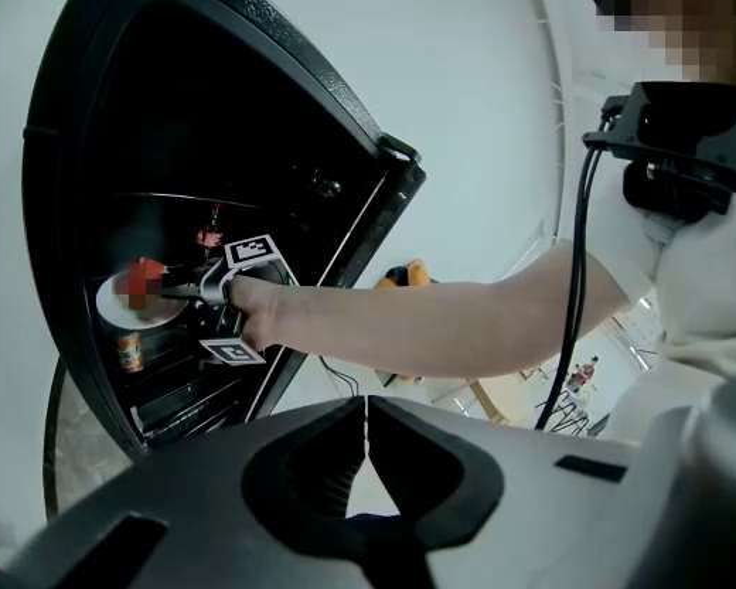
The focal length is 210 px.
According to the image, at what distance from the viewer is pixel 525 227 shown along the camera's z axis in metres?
2.444

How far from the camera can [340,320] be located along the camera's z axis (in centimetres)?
20.8

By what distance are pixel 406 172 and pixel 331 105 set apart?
16.6 centimetres

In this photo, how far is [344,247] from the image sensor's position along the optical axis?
364mm

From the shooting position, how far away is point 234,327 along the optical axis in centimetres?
20.3

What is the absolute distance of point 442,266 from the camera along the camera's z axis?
1929mm

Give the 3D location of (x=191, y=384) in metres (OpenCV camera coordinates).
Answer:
(-0.555, 0.284, 0.533)

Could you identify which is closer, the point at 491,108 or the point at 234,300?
the point at 234,300

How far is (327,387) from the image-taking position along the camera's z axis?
1154mm

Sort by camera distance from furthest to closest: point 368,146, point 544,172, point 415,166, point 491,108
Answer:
point 544,172 → point 491,108 → point 415,166 → point 368,146

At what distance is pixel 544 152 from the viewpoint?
1486 mm

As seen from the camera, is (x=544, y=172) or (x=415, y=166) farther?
(x=544, y=172)

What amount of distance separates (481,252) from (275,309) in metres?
2.468

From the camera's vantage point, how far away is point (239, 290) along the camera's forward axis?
22.7 cm

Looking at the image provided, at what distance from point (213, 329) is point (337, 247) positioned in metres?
0.232

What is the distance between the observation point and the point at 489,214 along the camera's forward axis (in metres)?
1.735

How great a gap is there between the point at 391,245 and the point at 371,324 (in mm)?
1227

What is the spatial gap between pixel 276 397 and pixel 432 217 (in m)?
1.363

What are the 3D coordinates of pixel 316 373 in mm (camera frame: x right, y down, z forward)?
(-300, 458, 1184)

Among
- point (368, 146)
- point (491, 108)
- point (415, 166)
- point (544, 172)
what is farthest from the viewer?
point (544, 172)

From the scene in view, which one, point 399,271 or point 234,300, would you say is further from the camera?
point 399,271

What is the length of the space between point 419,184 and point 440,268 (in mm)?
1735

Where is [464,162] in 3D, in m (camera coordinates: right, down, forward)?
(0.613, -0.839, 1.157)
